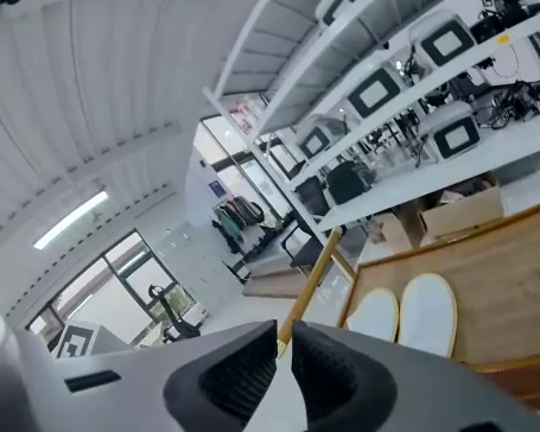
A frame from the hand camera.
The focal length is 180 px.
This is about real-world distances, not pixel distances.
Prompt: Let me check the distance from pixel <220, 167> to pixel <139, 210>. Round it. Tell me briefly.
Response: Approximately 8ft.

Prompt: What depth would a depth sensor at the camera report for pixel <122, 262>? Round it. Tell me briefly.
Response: 10ft or so.

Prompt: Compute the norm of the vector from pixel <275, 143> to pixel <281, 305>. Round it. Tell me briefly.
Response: Estimated: 19ft.

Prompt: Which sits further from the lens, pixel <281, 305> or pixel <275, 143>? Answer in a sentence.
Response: Pixel <275, 143> sits farther back.

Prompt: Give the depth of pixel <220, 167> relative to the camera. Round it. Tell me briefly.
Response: Close to 17ft.

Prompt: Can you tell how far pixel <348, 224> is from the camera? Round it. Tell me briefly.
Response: Estimated at 5ft.

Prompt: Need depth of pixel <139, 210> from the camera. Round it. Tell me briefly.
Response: 11ft or so.

